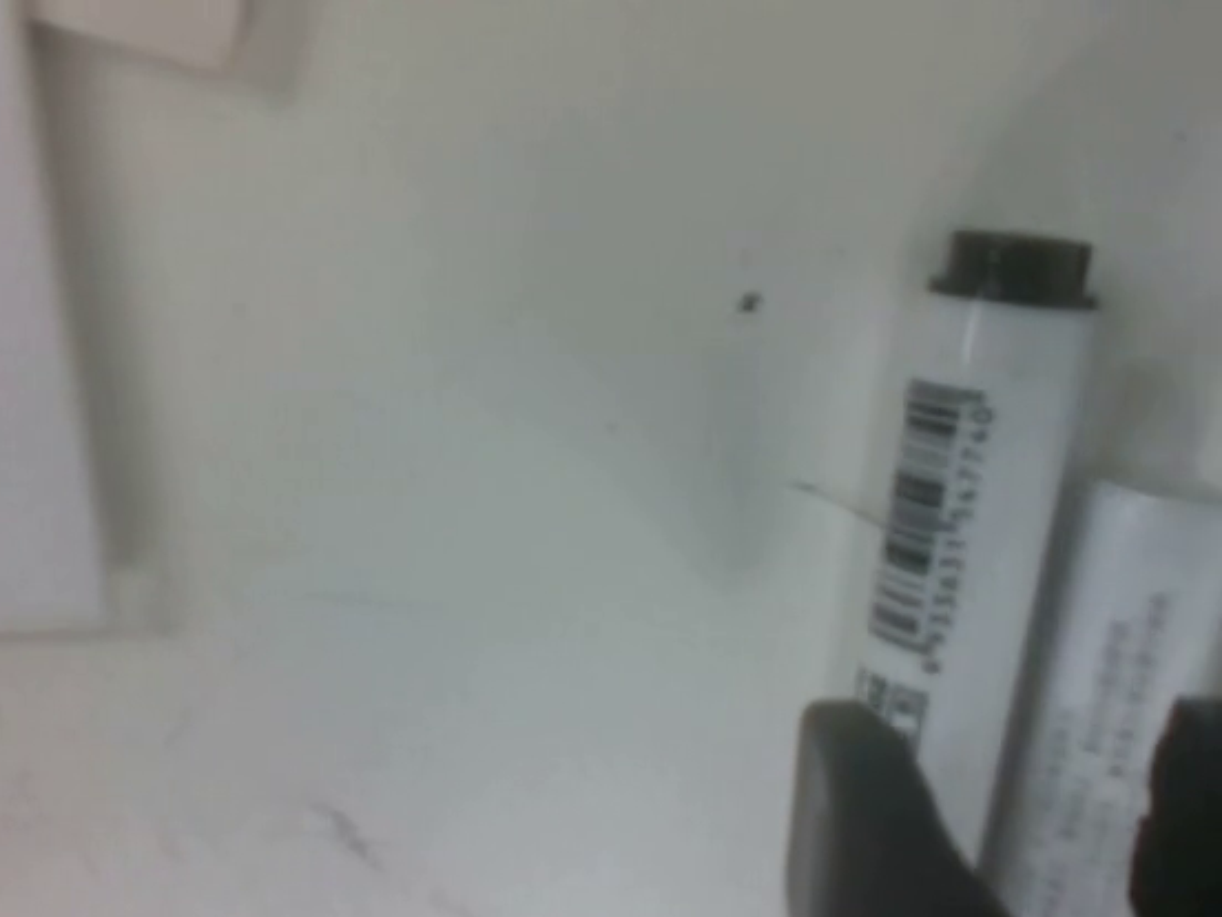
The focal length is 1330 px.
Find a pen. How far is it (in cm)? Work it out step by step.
Position in the image: (955, 490)
Opposite edges: (883, 518), (1045, 554)
Span in the image = sqrt((1045 - 883)^2 + (554 - 518)^2) = 166 px
True span: about 1.6 cm
Depth = focal length * true span / span in the image = 1330 * 1.6 / 166 = 12.8 cm
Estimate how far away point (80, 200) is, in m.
0.124
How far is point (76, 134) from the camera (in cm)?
12.2
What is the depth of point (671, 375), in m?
0.130
